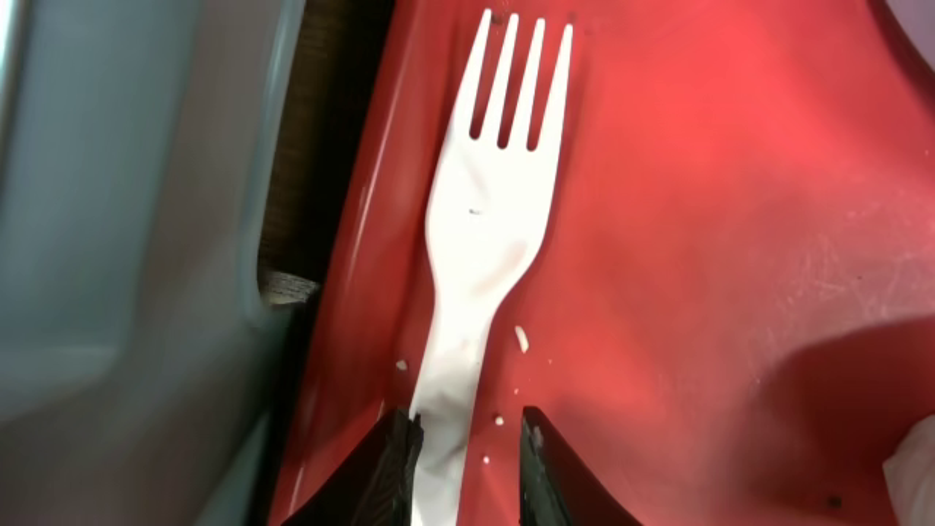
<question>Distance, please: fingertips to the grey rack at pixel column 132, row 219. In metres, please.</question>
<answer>It's 0.068 m.</answer>
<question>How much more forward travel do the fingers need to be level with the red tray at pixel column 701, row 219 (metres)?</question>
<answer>It's 0.027 m.</answer>
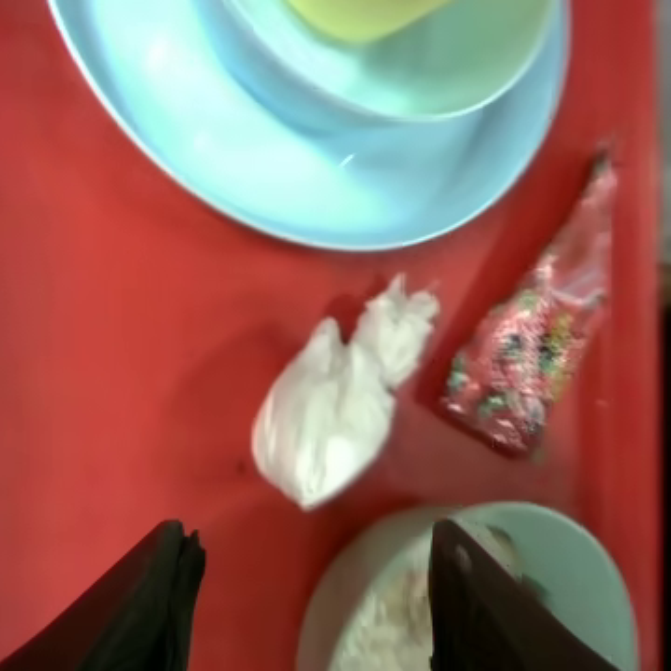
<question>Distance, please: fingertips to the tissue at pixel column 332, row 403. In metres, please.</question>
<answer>It's 0.086 m.</answer>
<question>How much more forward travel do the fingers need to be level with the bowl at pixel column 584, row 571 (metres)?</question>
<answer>It's 0.071 m.</answer>
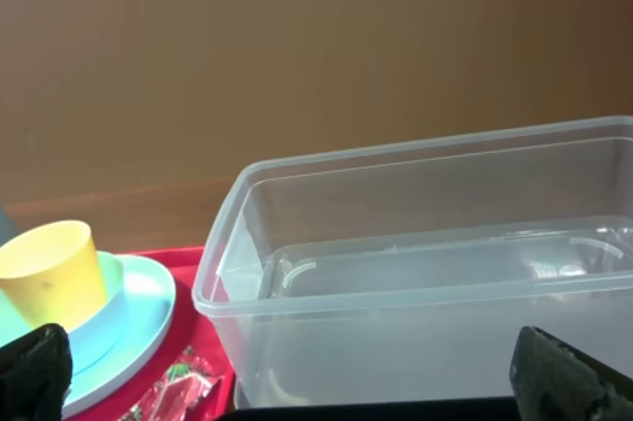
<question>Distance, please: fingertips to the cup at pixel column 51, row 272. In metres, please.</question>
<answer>It's 0.289 m.</answer>
